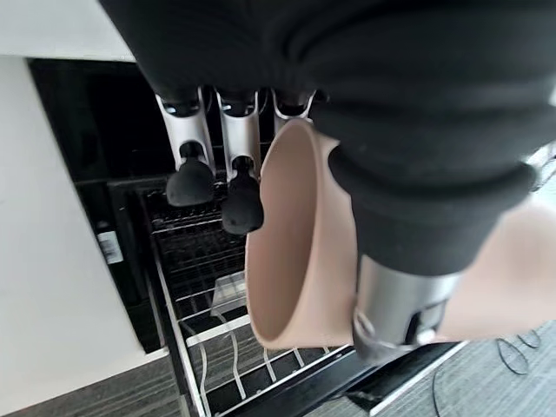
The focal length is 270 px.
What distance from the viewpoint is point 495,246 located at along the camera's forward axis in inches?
4.12

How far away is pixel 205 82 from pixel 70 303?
447mm

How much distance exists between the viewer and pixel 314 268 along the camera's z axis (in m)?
0.084

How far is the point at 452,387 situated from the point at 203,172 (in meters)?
1.095

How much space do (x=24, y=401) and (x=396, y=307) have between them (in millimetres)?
850

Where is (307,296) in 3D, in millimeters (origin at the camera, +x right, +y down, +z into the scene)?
(9, 23, 88)

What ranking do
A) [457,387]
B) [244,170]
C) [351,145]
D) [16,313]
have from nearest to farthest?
[351,145] → [244,170] → [16,313] → [457,387]

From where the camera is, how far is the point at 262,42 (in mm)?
60

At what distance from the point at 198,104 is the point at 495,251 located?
130mm

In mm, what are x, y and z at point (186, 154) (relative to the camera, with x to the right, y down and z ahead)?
(-41, -31, 119)

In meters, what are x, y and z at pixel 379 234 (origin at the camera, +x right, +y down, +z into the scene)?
(0.023, 0.002, 0.065)

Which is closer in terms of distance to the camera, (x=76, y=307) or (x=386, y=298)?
(x=386, y=298)

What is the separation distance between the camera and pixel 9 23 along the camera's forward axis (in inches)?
5.33

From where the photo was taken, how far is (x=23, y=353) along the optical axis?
43.8cm

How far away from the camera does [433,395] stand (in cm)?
83.6

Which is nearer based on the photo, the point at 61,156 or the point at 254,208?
the point at 254,208

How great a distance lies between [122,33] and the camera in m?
0.067

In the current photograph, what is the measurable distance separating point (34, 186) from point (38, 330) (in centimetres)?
29.1

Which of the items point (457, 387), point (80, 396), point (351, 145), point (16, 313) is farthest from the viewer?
point (457, 387)

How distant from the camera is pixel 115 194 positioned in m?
0.278

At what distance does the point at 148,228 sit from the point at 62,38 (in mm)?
224

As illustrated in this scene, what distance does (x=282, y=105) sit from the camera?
0.117m

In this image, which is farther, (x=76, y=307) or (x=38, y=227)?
(x=76, y=307)
